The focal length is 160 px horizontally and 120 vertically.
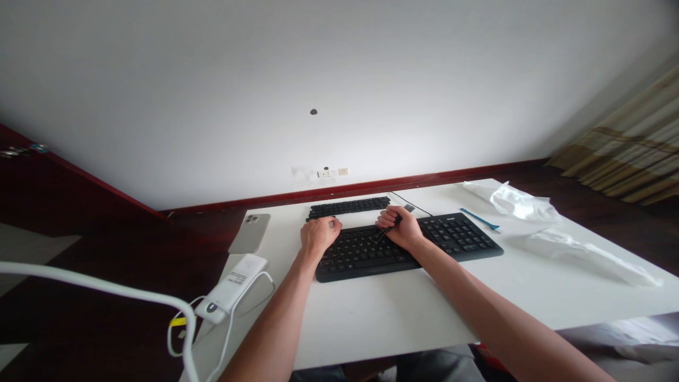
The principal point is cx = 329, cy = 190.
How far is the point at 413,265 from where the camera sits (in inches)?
13.98

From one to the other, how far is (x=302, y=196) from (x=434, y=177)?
1274mm

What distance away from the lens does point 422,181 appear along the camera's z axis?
59.77 inches

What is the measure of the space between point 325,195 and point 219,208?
3.755 ft

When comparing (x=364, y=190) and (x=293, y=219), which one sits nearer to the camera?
(x=293, y=219)

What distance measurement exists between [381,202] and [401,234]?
18.0 centimetres

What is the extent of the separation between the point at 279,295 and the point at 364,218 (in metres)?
0.310

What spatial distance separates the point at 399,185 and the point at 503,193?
1.039 m

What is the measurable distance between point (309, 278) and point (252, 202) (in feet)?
5.125

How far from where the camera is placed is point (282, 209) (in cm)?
56.5

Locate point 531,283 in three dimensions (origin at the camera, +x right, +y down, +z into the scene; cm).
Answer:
(38.1, 23.3, 31.0)

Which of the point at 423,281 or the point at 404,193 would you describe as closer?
the point at 423,281

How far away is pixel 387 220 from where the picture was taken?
391 mm

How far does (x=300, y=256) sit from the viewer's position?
1.191 feet

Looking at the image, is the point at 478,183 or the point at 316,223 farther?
the point at 478,183

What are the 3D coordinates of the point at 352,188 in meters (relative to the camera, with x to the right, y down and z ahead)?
(0.206, -0.024, 1.550)

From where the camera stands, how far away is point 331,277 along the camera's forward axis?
35.8cm

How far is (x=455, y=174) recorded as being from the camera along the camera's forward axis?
149.3 centimetres

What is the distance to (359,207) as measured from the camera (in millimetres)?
530

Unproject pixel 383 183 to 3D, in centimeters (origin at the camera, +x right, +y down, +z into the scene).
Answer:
(49.1, -7.9, 151.5)

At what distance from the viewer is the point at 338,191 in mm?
1599

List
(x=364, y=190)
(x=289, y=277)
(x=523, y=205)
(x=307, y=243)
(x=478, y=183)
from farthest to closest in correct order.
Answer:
(x=364, y=190), (x=478, y=183), (x=523, y=205), (x=307, y=243), (x=289, y=277)

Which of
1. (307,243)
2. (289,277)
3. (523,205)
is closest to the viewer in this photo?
(289,277)
